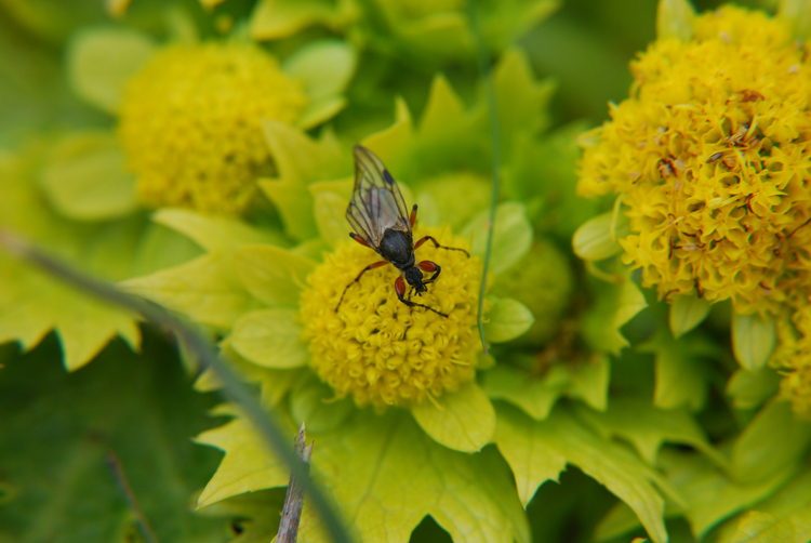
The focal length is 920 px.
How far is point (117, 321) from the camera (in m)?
0.06
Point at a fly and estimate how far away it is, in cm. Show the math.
Position in the image: (387, 227)
Opposite edges: (355, 147), (437, 314)
Size in the image = sqrt((437 - 355)^2 + (314 - 147)^2) = 186 px
Actual size ≈ 1.1 cm
Distance from the camera = focal length * actual size / size in the image = 920 * 1.1 / 186 = 5.4 cm
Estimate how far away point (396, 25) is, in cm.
6.5
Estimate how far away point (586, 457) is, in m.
0.06
